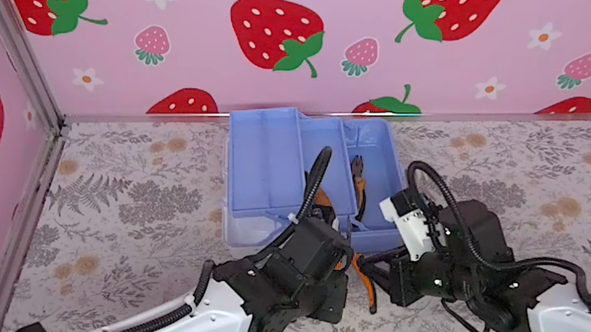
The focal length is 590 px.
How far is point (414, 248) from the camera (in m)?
0.773
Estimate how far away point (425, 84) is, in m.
1.211
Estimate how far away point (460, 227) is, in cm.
66.0
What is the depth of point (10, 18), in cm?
105.3
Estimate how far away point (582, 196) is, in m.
1.115
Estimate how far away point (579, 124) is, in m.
1.243
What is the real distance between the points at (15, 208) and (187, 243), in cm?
36.9
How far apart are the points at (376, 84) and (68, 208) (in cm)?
64.8
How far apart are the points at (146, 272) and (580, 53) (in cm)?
92.6
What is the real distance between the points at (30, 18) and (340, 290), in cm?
78.1
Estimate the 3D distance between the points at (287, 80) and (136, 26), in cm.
31.0
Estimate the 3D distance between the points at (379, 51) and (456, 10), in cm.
16.5
